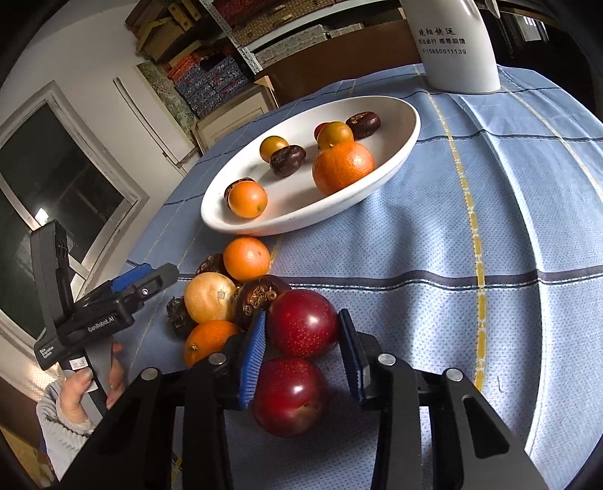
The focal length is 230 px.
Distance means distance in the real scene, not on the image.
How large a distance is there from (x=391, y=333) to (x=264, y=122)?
1.931 feet

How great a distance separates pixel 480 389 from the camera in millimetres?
70

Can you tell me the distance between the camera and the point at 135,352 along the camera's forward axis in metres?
0.21

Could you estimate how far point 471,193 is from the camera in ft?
0.44

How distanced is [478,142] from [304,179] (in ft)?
0.61

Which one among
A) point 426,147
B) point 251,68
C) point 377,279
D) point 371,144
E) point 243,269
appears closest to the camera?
point 377,279

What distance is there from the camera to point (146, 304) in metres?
0.26

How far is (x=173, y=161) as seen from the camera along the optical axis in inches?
49.26

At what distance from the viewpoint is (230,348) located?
0.09 metres

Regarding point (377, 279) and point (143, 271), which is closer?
point (377, 279)

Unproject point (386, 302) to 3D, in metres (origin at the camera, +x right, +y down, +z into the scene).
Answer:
(0.047, 0.026, 0.124)

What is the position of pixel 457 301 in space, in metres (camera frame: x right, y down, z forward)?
(0.082, 0.024, 0.103)

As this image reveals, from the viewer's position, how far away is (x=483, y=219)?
119 mm

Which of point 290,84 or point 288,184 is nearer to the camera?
point 288,184

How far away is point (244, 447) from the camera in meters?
0.10

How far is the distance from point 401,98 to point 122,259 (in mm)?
1365

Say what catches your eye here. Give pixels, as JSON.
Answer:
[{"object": "white bowl", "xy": [392, 150]}]
